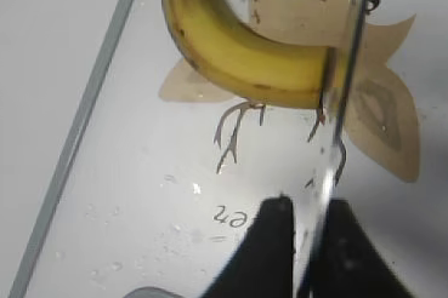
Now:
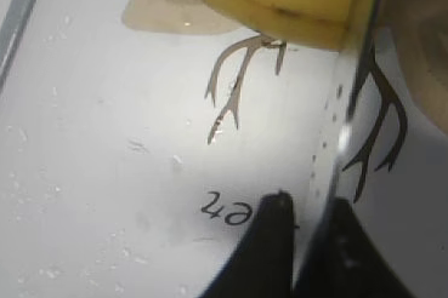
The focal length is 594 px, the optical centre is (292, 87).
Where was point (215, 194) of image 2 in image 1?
[222, 207]
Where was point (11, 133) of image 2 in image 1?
[86, 173]
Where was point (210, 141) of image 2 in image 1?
[218, 172]
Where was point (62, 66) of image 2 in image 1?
[120, 126]
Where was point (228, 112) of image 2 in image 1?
[229, 152]
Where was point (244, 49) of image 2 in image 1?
[238, 110]
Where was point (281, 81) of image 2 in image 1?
[263, 130]
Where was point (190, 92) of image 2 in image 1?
[203, 140]
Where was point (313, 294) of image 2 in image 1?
on the gripper
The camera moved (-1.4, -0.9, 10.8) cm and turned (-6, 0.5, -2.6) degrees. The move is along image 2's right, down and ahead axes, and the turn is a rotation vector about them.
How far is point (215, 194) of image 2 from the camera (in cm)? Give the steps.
Same point in image 1: (222, 207)
Lens distortion: small
Without the rotation = (222, 207) rotated by (6, -0.5, 2.6) degrees = (214, 140)
Disparity in y = 140 - 194 = -54 px
Pixels from centre = 140 - 87 = 53 px
Depth = (focal length * move down - pixels from centre * move ahead) / disparity = (594 * (-0.9) - 53 * 10.8) / (-54) = (-534.6 - 572.4) / (-54) = -1107 / (-54) = 20.5 cm
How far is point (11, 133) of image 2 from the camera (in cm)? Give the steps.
Same point in image 1: (86, 173)
Lens distortion: small
Without the rotation = (86, 173) rotated by (6, -0.5, 2.6) degrees = (80, 101)
Disparity in x = 80 - 11 = 69 px
Pixels from centre = 80 - 292 = -212 px
Depth = (focal length * move right - pixels from centre * move ahead) / disparity = (594 * (-1.4) - (-212) * 10.8) / 69 = (-831.6 - (-2289.6)) / 69 = 1458 / 69 = 21.1 cm
